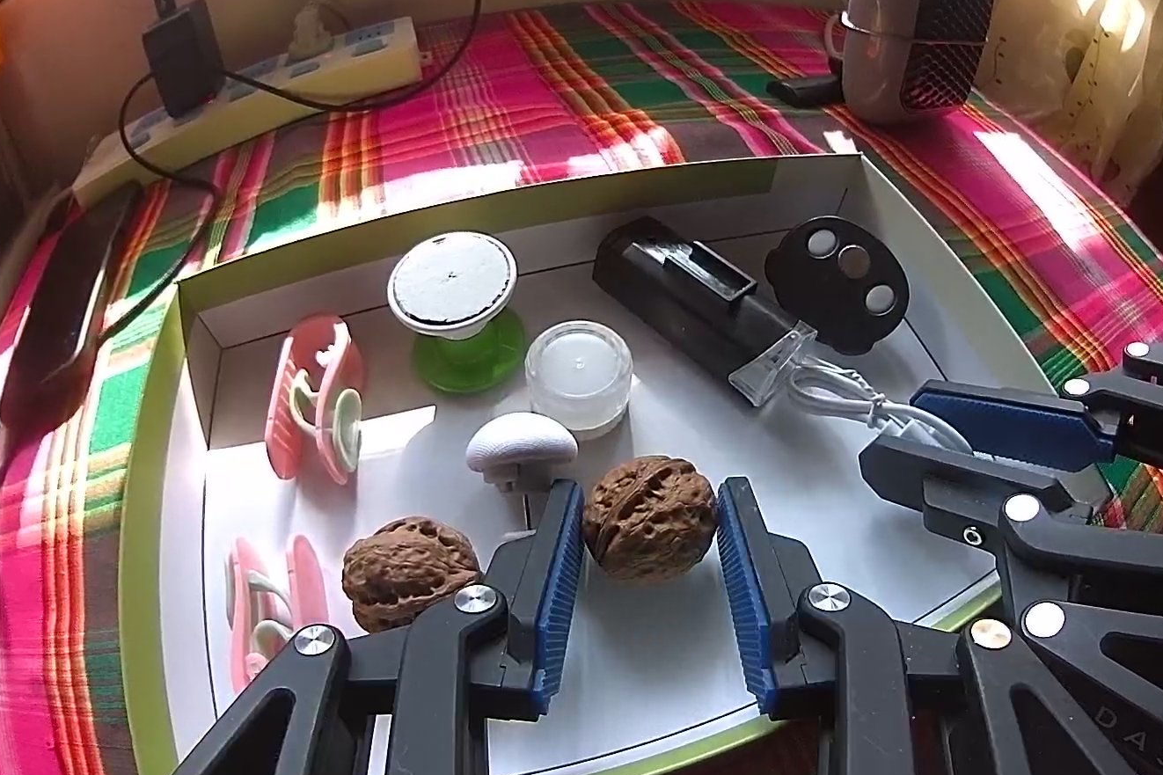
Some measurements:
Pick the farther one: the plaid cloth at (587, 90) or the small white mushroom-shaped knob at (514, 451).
The plaid cloth.
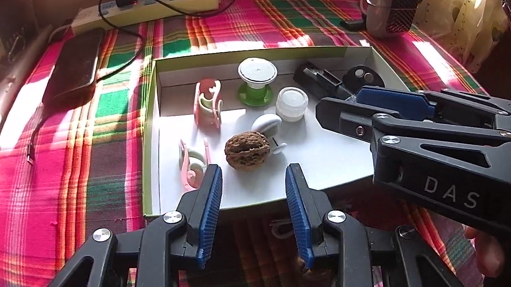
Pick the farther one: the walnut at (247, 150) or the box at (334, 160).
The box.
